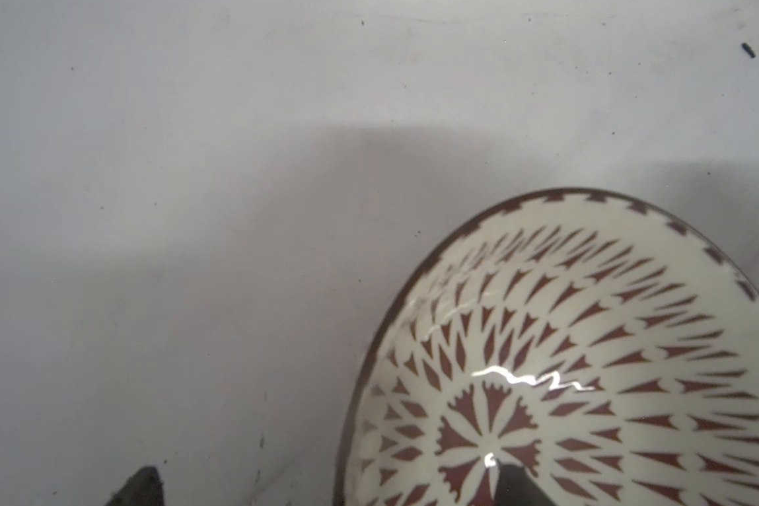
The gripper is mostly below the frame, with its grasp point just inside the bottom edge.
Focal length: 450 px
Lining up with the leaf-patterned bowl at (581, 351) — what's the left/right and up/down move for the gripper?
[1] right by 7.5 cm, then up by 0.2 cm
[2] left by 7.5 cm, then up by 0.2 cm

1

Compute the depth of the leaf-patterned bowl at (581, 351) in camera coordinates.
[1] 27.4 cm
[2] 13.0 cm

2

